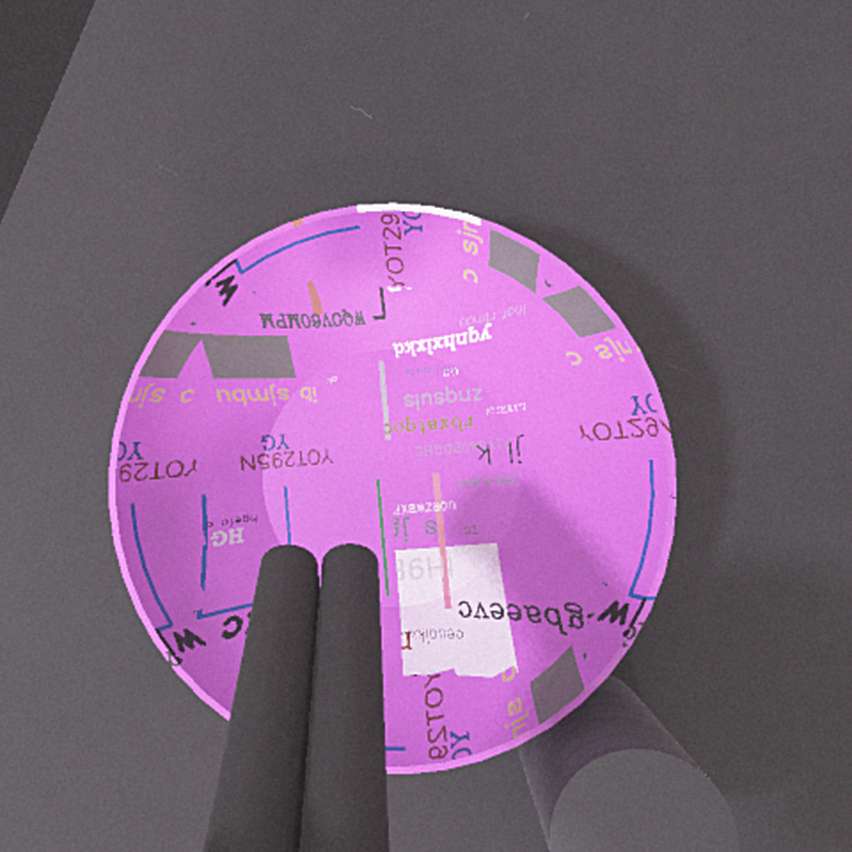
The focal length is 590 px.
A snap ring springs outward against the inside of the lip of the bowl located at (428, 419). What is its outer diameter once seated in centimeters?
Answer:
about 13.9cm
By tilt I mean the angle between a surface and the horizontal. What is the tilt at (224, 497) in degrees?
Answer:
about 42 degrees
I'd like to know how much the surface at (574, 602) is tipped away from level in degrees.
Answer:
about 48 degrees
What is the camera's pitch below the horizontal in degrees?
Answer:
about 88 degrees
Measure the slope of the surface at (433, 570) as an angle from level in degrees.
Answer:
about 0 degrees
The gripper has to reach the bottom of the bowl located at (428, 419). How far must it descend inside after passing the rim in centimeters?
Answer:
about 3.3cm
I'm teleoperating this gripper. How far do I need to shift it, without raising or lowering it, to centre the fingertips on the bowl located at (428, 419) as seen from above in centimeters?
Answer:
about 2.2cm
